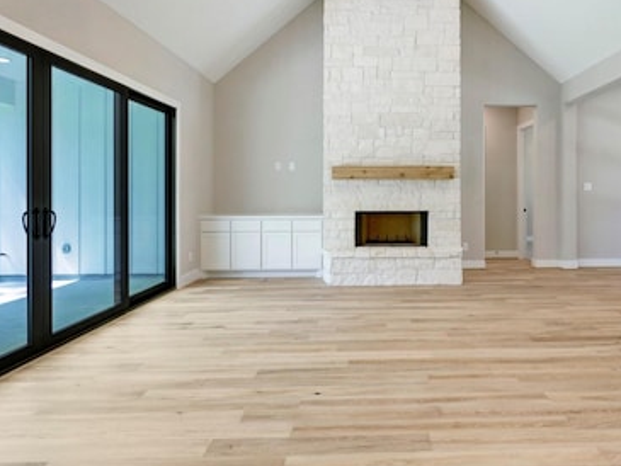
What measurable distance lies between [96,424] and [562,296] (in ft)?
14.1

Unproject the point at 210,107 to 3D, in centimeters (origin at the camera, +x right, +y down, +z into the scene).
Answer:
(-134, -176, 669)

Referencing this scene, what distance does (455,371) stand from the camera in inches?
110

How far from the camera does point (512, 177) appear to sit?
771cm

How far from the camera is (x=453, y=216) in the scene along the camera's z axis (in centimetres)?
568

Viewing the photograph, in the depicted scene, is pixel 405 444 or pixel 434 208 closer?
pixel 405 444

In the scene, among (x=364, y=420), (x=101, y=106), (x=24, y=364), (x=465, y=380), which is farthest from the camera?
(x=101, y=106)

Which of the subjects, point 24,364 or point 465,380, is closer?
point 465,380

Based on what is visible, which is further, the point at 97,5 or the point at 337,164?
the point at 337,164

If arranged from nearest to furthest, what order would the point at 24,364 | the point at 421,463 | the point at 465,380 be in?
the point at 421,463
the point at 465,380
the point at 24,364

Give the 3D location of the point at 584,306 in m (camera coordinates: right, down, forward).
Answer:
(2.64, 0.71, 4.20)

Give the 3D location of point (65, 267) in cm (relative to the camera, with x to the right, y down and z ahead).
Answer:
(-187, 25, 402)

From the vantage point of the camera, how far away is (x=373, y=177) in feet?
18.4

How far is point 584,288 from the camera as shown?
508 centimetres

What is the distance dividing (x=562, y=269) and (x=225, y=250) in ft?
15.7

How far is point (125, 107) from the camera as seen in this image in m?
4.50

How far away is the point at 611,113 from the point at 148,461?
739cm

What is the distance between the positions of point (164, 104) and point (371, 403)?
4.09m

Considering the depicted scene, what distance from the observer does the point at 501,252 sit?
771cm

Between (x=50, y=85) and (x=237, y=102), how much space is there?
3585mm

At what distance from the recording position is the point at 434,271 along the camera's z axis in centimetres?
564

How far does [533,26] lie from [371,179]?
9.80 ft

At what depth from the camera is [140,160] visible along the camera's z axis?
198 inches
